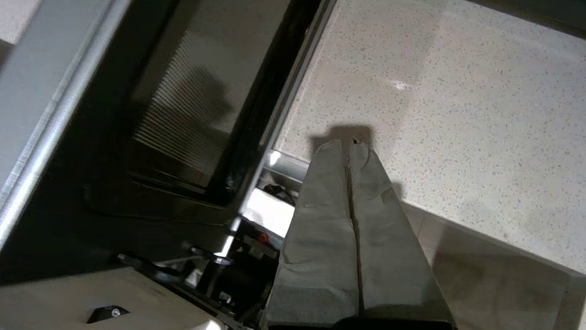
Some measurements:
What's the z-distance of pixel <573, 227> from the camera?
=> About 338 millimetres from the camera.
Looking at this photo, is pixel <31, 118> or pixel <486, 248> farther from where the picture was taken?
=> Pixel <486, 248> is the more distant one.
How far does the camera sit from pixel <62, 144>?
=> Around 148 millimetres.
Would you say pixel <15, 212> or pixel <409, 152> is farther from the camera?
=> Pixel <409, 152> is more distant.
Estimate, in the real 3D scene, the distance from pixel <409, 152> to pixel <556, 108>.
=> roughly 167 millimetres
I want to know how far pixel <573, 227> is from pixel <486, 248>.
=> Just about 90 millimetres.
